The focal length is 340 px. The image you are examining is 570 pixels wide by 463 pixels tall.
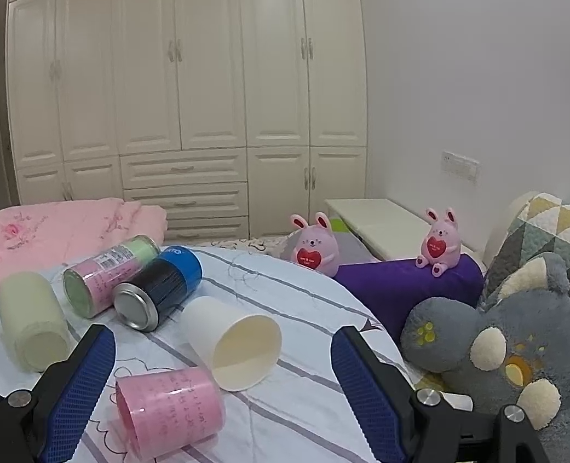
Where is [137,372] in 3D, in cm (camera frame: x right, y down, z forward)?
(-13.7, 13.6, 28.0)

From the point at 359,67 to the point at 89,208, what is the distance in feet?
5.946

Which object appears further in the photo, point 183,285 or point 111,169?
point 111,169

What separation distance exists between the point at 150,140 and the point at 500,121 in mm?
1836

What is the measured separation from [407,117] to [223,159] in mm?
1112

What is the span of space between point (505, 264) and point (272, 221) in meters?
1.619

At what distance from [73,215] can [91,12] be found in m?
1.360

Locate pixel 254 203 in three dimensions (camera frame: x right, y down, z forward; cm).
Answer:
(-19.1, -18.0, 215.2)

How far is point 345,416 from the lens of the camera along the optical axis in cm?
24.5

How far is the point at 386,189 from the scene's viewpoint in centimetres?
194.9

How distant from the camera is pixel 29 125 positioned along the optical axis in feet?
5.444

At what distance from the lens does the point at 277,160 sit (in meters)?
2.091

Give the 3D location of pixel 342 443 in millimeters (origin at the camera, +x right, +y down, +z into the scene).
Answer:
(51, 158, 219)

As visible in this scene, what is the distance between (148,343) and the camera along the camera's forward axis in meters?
0.325

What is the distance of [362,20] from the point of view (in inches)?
74.34

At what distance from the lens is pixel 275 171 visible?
211.3 centimetres

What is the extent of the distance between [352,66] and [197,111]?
3.392 feet

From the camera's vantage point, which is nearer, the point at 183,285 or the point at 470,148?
the point at 183,285

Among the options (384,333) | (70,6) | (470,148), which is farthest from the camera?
(70,6)

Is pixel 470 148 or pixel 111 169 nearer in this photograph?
pixel 470 148

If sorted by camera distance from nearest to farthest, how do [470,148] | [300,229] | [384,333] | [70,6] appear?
[384,333], [300,229], [470,148], [70,6]

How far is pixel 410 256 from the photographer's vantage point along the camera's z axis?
1161mm

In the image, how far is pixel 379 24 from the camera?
5.584 feet
